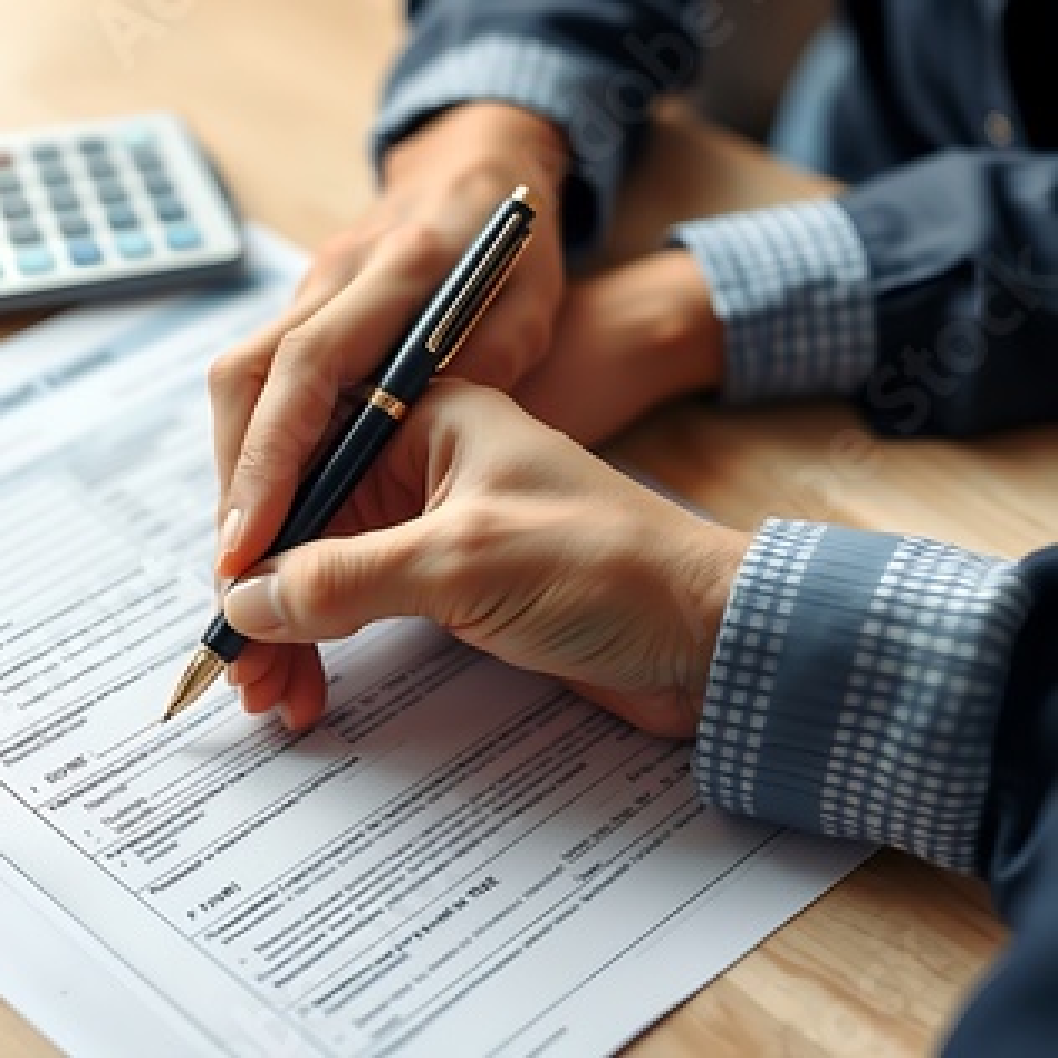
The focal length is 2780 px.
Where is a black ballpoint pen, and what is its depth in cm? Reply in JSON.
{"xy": [380, 410], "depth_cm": 64.7}
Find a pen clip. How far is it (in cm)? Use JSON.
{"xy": [477, 292], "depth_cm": 66.1}
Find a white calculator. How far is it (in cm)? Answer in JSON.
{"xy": [65, 215], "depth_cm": 76.1}
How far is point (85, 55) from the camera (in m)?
0.850
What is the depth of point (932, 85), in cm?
84.7
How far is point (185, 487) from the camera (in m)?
0.692
